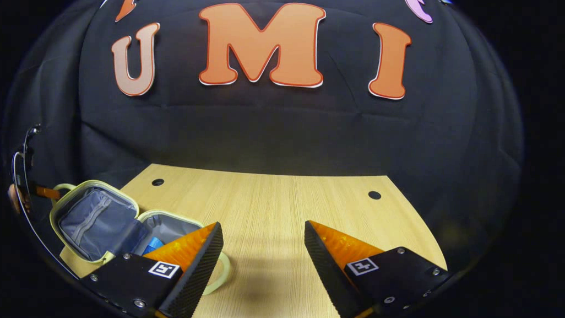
What distance is point (124, 112) from the camera at? Answer in a sentence.
Point (124, 112) appears at a camera distance of 45.8 centimeters.
Work out how far point (313, 82) is from the camera's viewpoint. Answer in a sentence.
Looking through the camera, point (313, 82) is about 43.3 centimeters away.
How far does the camera sit from point (189, 92)? Answer in a sentence.
From the viewpoint of this photo, point (189, 92) is 44.5 centimeters away.
Quick one: depth of point (314, 131)? Answer in a sentence.
The z-distance from the camera to point (314, 131) is 53.8 centimeters.
distance from camera to point (370, 226)? Answer in a sentence.
The distance between the lens and point (370, 226) is 45.7 centimeters.
Is point (194, 204) at less than 100 centimeters from the camera?
yep
Give me the range from the camera to point (253, 123). Answer in a sentence.
Point (253, 123) has a depth from the camera of 51.8 centimeters.
